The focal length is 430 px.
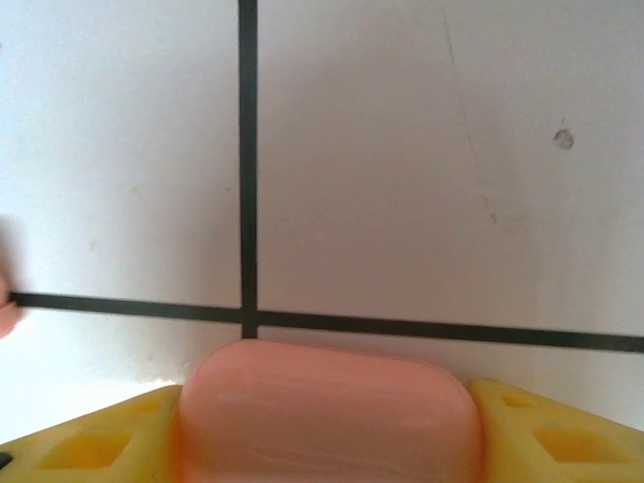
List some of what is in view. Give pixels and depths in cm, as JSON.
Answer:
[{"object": "salmon-pink rounded charging case", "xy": [329, 420], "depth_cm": 7.6}]

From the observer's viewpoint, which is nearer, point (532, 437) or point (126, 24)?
point (532, 437)

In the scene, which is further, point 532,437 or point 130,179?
point 130,179

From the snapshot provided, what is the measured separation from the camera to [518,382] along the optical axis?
3.69 inches

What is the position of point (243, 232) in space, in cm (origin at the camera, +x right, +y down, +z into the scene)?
(-1.7, -0.2, 9.3)

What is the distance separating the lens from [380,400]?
3.05 inches

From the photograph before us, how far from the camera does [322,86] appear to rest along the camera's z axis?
8.5 cm

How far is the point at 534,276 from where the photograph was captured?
0.290 feet

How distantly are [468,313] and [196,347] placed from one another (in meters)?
0.063

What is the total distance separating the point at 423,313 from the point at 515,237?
0.081ft

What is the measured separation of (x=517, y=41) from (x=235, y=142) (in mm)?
58

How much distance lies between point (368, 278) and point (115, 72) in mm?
69

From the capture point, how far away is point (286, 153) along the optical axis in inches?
3.49

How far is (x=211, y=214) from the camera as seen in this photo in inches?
3.66

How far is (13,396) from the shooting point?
10.9 cm

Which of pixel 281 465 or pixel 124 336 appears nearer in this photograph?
pixel 281 465

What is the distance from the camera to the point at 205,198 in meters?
0.092

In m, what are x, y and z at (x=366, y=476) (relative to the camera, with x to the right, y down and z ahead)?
(0.008, 0.043, 0.077)
